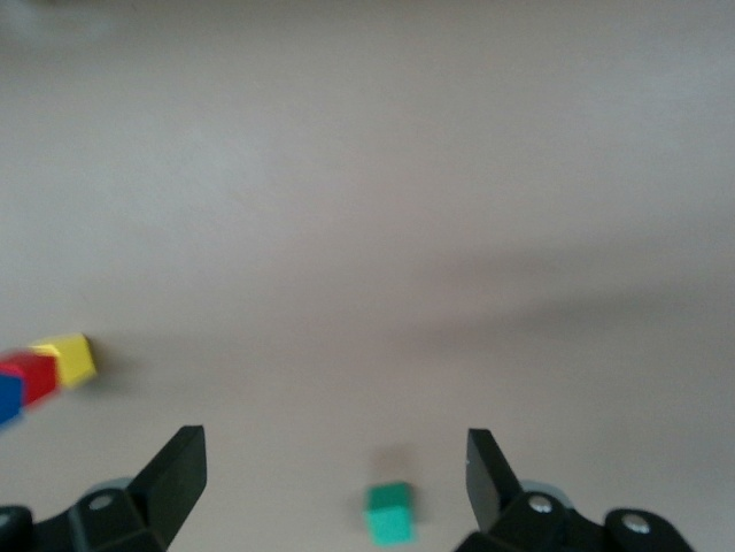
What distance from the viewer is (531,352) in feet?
1.73

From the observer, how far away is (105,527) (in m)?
0.09

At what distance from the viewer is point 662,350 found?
0.52 meters

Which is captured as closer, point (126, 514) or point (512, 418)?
point (126, 514)

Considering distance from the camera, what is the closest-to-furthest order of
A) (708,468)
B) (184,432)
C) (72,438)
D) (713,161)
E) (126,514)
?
1. (126,514)
2. (184,432)
3. (713,161)
4. (708,468)
5. (72,438)

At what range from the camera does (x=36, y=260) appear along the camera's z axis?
53.9cm

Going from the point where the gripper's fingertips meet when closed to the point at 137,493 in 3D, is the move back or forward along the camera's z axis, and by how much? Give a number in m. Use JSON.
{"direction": "back", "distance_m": 0.051}

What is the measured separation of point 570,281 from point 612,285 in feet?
0.16

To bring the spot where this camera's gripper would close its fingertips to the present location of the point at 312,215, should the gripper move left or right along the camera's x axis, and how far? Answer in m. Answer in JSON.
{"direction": "left", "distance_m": 0.055}

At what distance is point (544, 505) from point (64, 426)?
664 millimetres

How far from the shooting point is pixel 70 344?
0.53m

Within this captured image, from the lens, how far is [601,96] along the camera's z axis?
0.47 metres

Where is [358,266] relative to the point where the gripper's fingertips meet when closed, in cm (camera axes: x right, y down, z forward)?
(-0.3, -7.3, 35.6)

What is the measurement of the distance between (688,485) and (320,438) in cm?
46.0

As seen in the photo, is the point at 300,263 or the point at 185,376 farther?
the point at 185,376

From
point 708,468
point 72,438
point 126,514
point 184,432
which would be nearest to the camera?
point 126,514

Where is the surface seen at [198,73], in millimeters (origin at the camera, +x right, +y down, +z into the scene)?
(-192, -228, 491)

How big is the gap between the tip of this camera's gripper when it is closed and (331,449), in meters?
0.43

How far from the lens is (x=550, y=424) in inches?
21.28

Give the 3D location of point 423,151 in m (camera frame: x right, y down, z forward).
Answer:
(0.059, -0.140, 0.493)

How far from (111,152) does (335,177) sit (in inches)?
10.35

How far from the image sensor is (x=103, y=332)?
21.73 inches

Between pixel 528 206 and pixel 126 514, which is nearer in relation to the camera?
pixel 126 514

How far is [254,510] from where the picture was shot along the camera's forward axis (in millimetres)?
585

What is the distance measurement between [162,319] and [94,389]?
0.450 ft

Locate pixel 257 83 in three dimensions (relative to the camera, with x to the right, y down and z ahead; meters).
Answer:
(-0.125, -0.215, 0.489)

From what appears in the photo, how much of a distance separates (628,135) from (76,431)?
30.07 inches
